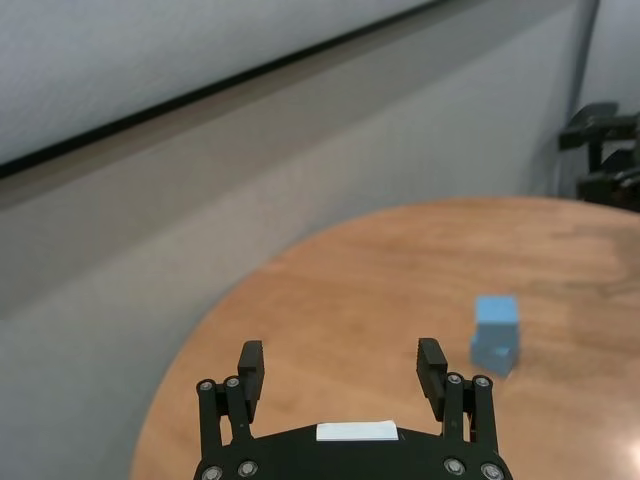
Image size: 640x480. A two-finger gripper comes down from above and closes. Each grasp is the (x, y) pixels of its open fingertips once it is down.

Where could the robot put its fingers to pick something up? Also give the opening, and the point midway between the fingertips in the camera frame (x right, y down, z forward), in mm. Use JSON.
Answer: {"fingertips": [[458, 333], [534, 338]], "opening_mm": 57, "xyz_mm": [148, 76, 322]}

